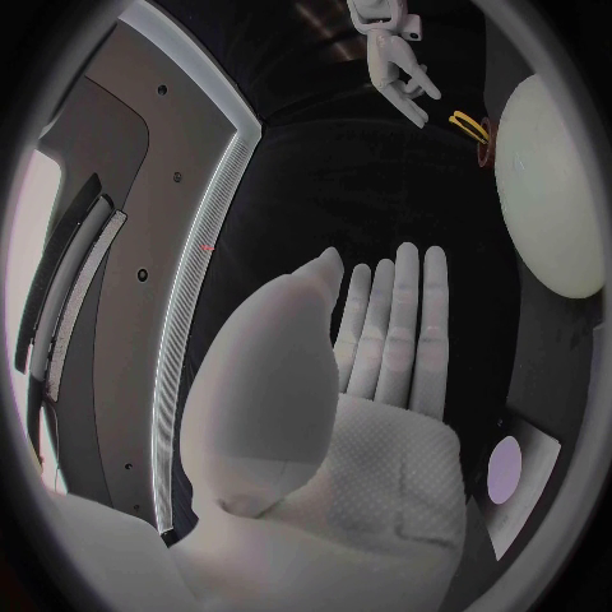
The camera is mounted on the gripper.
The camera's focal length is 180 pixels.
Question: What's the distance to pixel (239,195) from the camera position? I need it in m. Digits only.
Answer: 1.139

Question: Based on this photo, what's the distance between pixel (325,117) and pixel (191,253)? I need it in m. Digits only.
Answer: 1.172

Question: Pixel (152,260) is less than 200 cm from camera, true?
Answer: Yes

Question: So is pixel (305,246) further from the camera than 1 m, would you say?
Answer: No

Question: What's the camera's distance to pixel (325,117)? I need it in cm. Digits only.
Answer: 88.3

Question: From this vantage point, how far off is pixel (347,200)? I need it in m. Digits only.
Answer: 0.709

